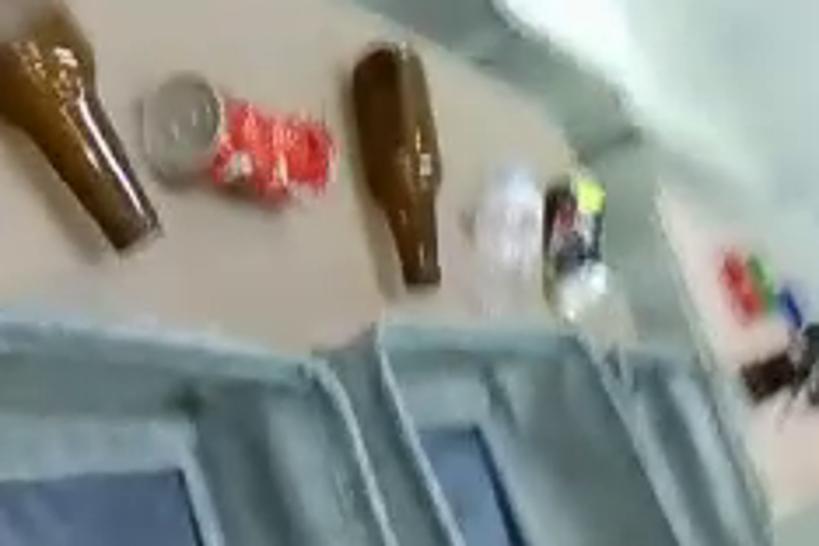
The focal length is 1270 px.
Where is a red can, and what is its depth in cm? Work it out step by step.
Location: (208, 134)
Edge pixels: (225, 187), (247, 102)
Span in pixels = sqrt((247 - 225)^2 + (187 - 102)^2) = 88 px
True span: about 4.8 cm
Distance = focal length * true span / span in pixels = 1270 * 4.8 / 88 = 69.3 cm
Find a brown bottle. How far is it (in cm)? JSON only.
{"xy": [393, 124], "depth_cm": 88.2}
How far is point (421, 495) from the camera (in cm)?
58.1
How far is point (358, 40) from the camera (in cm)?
97.0
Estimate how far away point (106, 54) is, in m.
0.66
